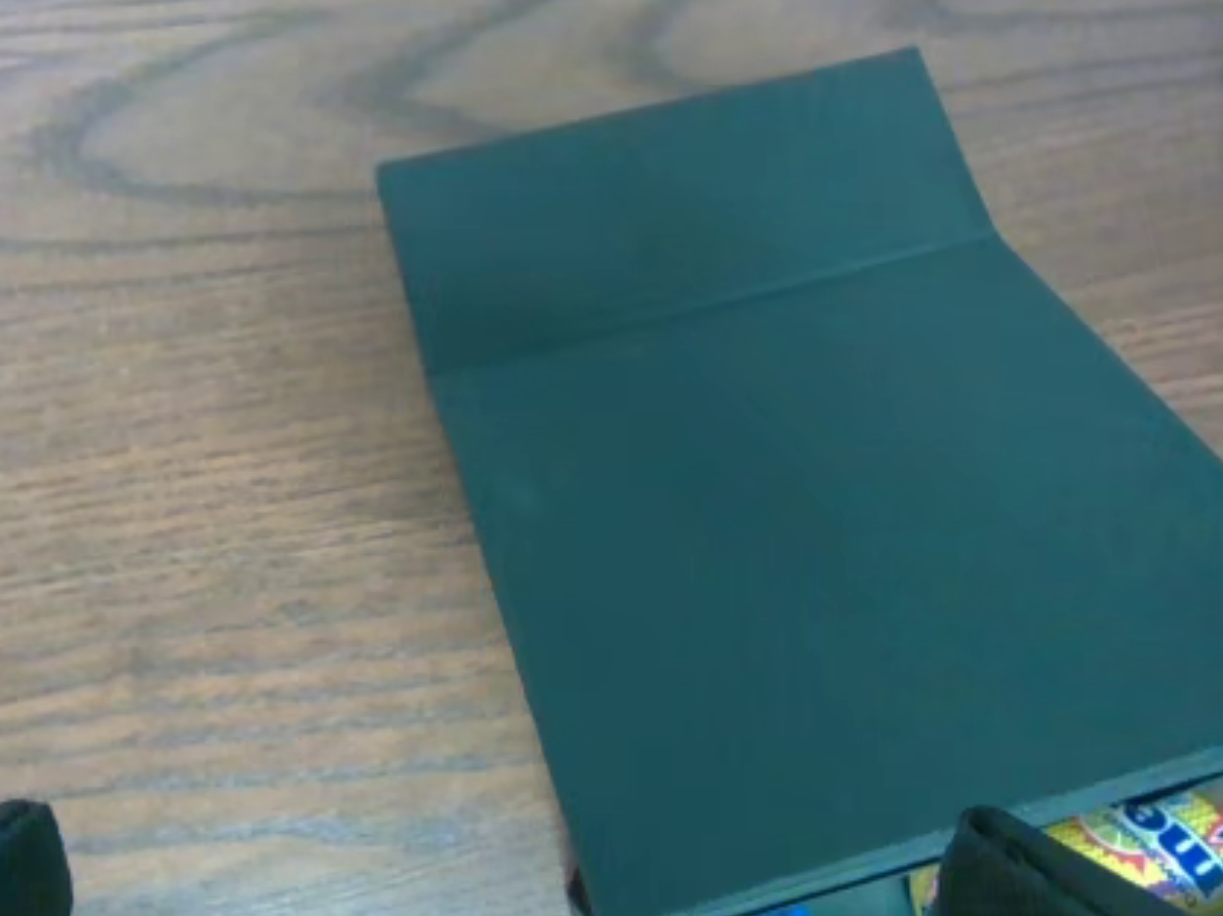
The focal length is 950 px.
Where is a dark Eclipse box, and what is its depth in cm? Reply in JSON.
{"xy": [905, 589], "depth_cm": 24.1}
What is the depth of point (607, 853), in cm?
20.4
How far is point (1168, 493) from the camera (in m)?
0.251
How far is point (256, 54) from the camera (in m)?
0.334
